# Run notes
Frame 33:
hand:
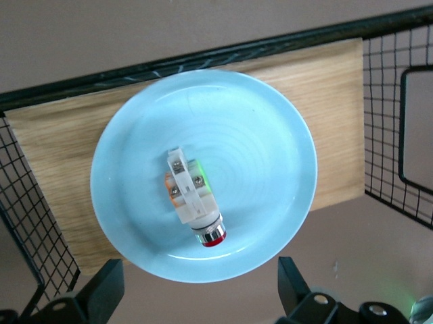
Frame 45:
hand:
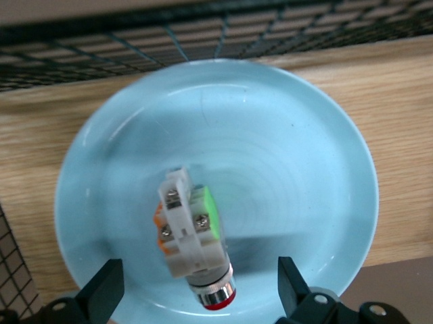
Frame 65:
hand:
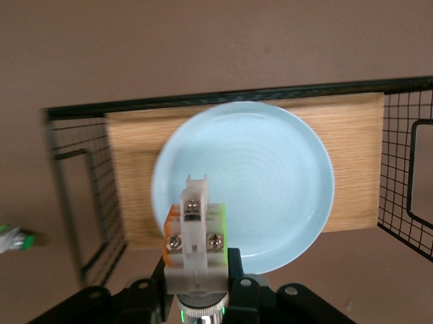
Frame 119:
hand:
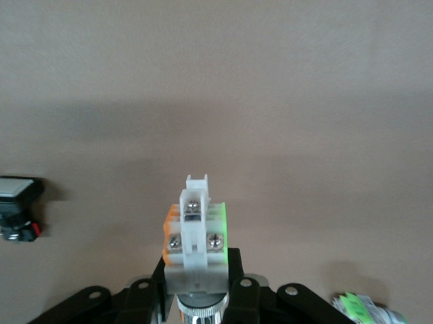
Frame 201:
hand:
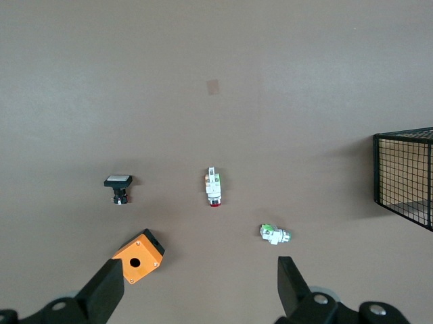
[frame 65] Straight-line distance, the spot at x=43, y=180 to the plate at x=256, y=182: 36.6 cm.
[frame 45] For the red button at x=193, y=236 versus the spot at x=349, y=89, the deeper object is the spot at x=349, y=89.
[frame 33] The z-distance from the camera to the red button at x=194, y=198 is 19.2 cm.
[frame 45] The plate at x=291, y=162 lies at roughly 16.2 cm from the camera.
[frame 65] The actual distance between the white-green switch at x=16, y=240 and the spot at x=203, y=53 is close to 42.8 cm.
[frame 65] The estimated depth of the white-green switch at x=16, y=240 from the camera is 42.5 cm.
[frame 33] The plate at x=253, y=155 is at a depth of 23.3 cm.
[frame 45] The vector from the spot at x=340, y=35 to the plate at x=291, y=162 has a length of 7.6 cm.
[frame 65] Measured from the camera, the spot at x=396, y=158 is 44.8 cm away.
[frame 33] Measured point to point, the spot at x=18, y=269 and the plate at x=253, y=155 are 40.2 cm apart.
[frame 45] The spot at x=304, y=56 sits 14.6 cm from the camera.
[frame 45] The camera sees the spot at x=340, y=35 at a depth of 10.7 cm.
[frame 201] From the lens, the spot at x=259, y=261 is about 61.0 cm away.
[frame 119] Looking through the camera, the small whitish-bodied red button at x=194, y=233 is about 11.7 cm away.
